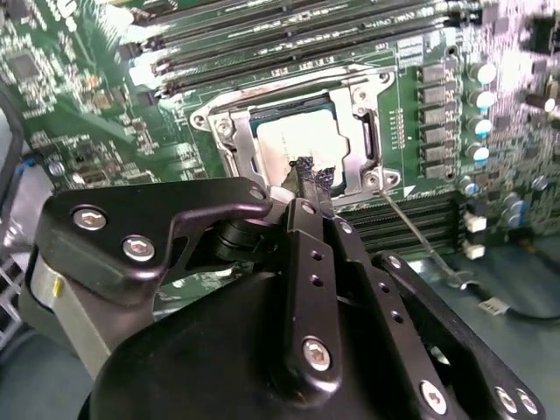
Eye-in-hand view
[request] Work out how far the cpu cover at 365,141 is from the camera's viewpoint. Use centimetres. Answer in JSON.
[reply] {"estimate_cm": 17.7}
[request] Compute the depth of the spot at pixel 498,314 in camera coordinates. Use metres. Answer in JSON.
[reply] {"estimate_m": 0.183}
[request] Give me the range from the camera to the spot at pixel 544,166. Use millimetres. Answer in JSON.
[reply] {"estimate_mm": 190}
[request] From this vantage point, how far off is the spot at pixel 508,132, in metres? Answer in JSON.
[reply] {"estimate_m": 0.180}
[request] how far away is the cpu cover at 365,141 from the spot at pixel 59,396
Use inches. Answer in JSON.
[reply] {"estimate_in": 8.9}
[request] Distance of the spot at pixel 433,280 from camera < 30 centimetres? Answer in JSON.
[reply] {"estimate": true}
